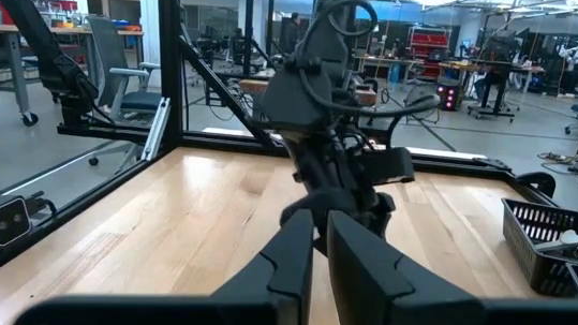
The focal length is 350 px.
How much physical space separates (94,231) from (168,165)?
25.1 centimetres

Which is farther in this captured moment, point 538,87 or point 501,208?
point 538,87

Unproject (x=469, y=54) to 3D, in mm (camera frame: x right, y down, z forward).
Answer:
(2398, -1442, 4620)

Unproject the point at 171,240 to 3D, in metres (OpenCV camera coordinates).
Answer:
(-0.147, 0.097, 0.429)

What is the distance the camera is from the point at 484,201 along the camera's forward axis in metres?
0.620

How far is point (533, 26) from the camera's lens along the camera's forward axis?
452.6 centimetres

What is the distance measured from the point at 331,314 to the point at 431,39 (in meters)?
4.970

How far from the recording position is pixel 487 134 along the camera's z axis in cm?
427.3

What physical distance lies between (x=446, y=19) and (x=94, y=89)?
4798 mm

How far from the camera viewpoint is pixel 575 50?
449.8 centimetres

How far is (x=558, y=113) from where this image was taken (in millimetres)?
4807

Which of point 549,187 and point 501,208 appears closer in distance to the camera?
point 501,208

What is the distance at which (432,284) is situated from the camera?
62 millimetres

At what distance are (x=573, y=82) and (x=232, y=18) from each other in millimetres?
4538

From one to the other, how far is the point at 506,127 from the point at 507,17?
4.619ft

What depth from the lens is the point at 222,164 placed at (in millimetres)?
704

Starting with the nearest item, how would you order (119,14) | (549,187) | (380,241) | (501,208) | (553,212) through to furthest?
1. (380,241)
2. (553,212)
3. (501,208)
4. (549,187)
5. (119,14)

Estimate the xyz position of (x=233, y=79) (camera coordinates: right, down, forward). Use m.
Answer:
(-0.332, -0.490, 2.077)

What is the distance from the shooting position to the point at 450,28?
4568mm

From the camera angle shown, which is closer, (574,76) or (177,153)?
(177,153)

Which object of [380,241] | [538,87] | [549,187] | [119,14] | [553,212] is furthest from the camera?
[538,87]

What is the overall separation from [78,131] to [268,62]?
1.783 m

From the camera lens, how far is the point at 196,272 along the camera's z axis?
14.71 inches
